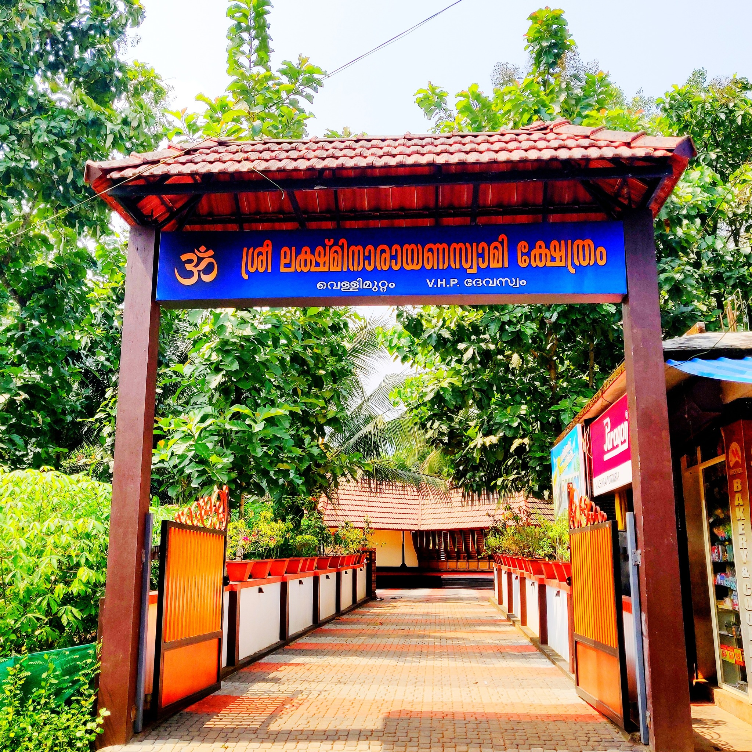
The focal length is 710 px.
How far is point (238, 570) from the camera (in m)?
8.641
